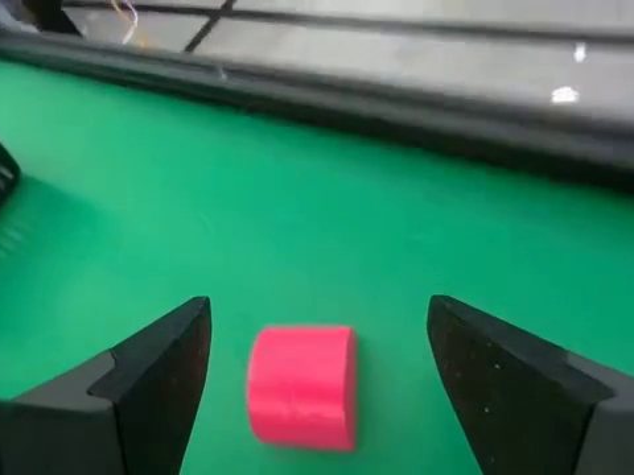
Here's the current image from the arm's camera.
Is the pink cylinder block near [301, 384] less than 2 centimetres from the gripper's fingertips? no
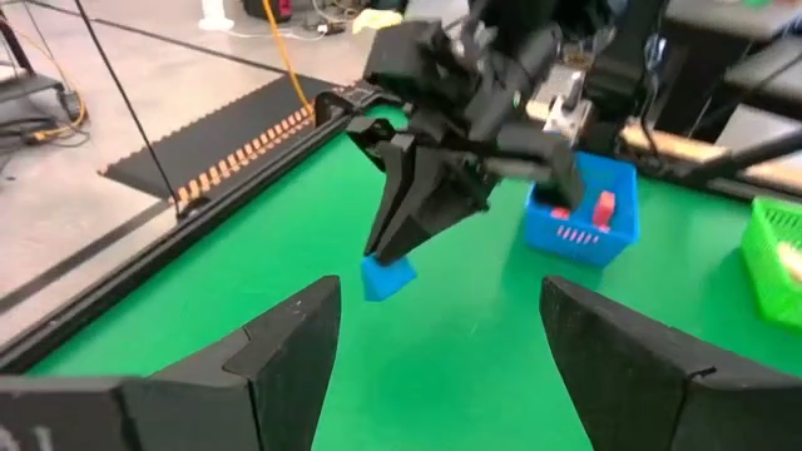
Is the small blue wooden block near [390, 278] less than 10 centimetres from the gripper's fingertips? no
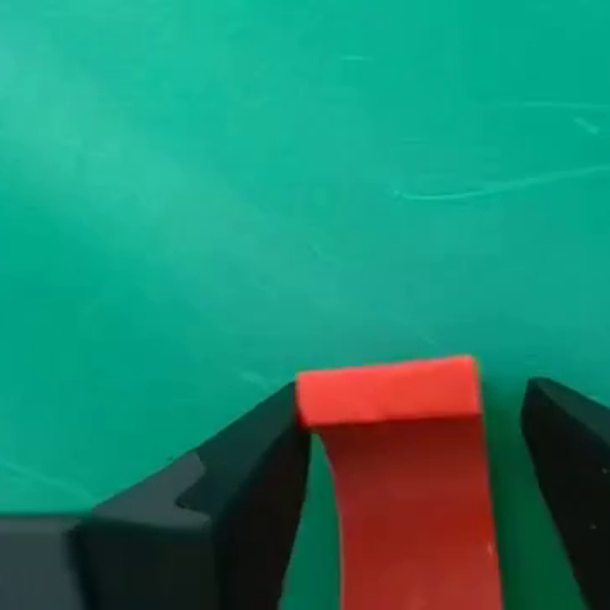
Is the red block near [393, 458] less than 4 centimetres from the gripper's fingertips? yes
